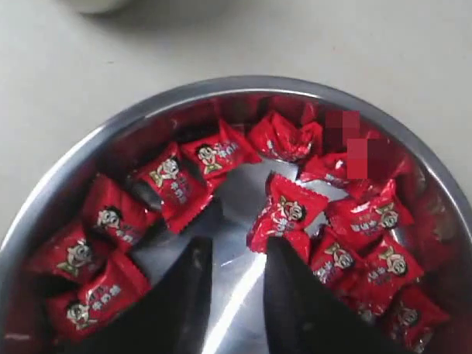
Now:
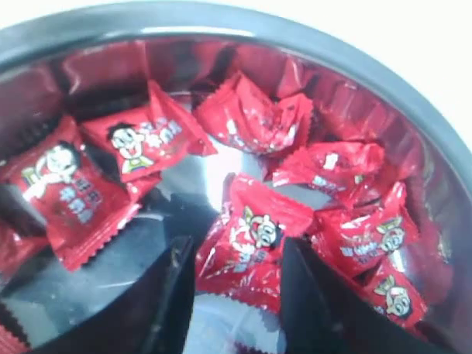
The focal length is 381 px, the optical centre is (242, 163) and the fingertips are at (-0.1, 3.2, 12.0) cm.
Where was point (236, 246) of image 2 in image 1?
[275, 220]
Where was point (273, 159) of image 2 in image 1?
[301, 165]
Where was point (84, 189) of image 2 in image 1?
[183, 183]
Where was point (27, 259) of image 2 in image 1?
[151, 225]
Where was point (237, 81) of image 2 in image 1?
[272, 116]
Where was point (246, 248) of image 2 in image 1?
[282, 221]
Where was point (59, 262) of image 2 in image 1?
[167, 229]
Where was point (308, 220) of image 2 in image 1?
[325, 205]
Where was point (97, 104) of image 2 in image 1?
[189, 134]
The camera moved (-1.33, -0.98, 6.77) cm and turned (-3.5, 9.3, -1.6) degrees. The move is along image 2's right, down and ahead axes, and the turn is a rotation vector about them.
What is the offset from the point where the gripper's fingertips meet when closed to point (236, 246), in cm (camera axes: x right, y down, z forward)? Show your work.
Same point in image 1: (275, 220)
Lens distortion: small
Corrected for the turn = (275, 220) rotated by (3.5, -9.3, 1.6) degrees = (212, 196)
Shift in y = 196 − 246 = -50 px
Pixels from centre = 196 − 163 = 33 px
Depth = (focal length × move down − pixels from centre × move ahead) / shift = (381 × (-0.98) − 33 × 6.77) / (-50) = (-373.38 − 223.41) / (-50) = -596.79 / (-50) = 11.9 cm
Right of the camera = (x − centre x) × depth / focal length = (236 − 242) × 11.9 / 381 = -0.2 cm
Down from the camera = (y − centre y) × depth / focal length = (246 − 163) × 11.9 / 381 = 2.6 cm
From the fingertips = (right, down, depth) − fingertips = (-0.2, 2.6, 11.9) − (-0.1, 3.2, 12.0) = (-0.1, -0.6, -0.1) cm
If I closed now, would that point be between the fingertips? yes
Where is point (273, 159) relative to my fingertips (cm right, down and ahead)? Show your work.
Same point in image 1: (301, 165)
Lens distortion: small
Corrected for the turn = (301, 165) rotated by (3.5, -9.3, 1.6) degrees = (239, 143)
Shift in x = 239 − 273 = -34 px
Pixels from centre = 239 − 242 = -3 px
Depth = (focal length × move right − pixels from centre × move ahead) / shift = (381 × (-1.33) − (-3) × 6.77) / (-34) = (-506.73 − (-20.31)) / (-34) = -486.42 / (-34) = 14.3 cm
Right of the camera = (x − centre x) × depth / focal length = (273 − 242) × 14.3 / 381 = 1.2 cm
Down from the camera = (y − centre y) × depth / focal length = (159 − 163) × 14.3 / 381 = -0.2 cm
From the fingertips = (right, down, depth) − fingertips = (1.2, -0.2, 14.3) − (-0.1, 3.2, 12.0) = (1.3, -3.4, 2.3) cm
If I closed now, would that point be between the fingertips? no
